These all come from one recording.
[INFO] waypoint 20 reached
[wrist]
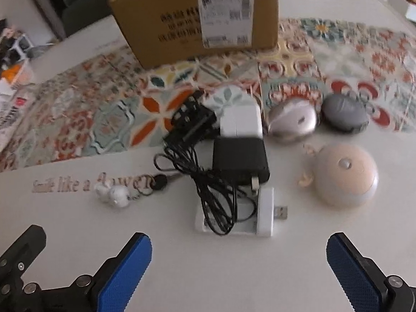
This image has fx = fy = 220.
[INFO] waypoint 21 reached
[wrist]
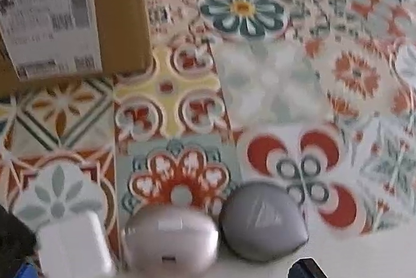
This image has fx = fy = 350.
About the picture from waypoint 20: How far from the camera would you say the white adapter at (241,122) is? About 9.1 inches from the camera.
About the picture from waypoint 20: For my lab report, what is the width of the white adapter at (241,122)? Best guess: 1.8 inches.
